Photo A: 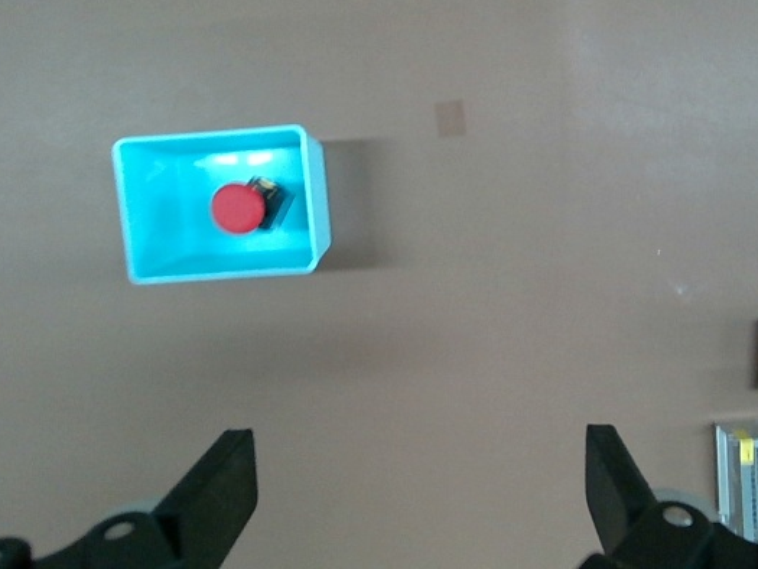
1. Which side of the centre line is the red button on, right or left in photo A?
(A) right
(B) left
B
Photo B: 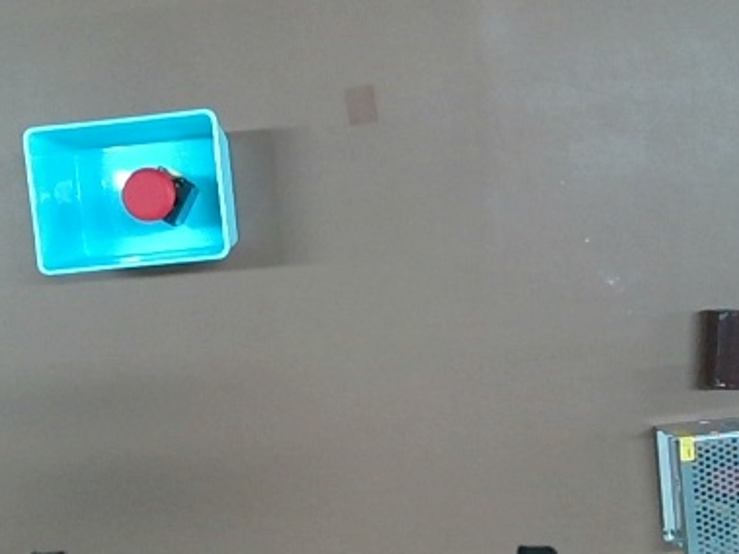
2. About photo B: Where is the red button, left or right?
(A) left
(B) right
A
